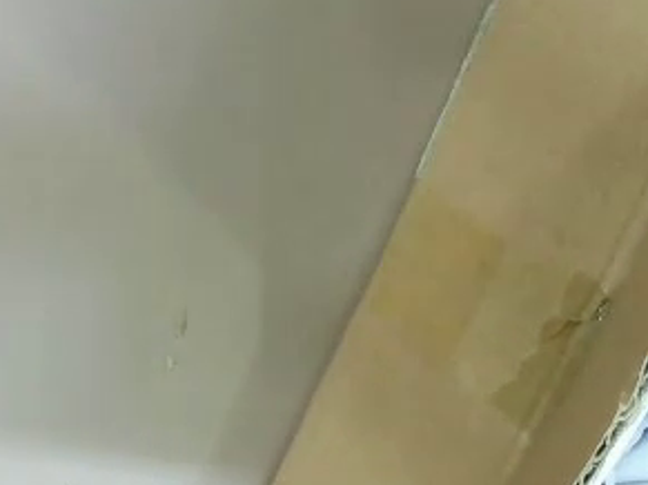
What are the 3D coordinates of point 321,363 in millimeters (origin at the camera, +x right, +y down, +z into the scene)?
(-1, 47, 311)

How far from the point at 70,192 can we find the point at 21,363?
60mm

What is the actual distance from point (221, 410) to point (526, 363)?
0.405 ft

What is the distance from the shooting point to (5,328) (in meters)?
0.242

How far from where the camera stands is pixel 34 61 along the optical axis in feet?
0.719

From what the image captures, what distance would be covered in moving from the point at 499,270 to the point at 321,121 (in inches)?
3.11

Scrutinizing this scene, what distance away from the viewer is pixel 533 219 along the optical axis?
0.238 meters

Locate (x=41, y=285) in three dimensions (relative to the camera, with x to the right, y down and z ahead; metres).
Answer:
(-0.089, 0.013, 0.244)

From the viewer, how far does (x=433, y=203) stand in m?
0.284

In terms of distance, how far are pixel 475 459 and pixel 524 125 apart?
10.6 cm

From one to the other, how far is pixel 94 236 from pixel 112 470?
0.303 feet

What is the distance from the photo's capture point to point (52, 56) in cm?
22.1

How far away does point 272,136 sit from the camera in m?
0.266

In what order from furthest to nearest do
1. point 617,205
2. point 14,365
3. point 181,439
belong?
point 181,439, point 14,365, point 617,205

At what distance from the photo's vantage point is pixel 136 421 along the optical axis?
0.915ft

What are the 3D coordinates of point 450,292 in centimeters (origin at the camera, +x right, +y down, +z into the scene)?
(4.1, 1.6, 26.1)

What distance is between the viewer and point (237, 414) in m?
0.300

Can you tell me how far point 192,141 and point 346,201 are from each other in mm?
64

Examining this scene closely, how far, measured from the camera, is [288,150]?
0.271 metres

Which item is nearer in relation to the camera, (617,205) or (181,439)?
(617,205)

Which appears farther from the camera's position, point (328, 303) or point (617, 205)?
point (328, 303)

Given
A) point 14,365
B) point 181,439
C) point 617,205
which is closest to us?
point 617,205

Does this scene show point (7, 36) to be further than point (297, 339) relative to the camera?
No
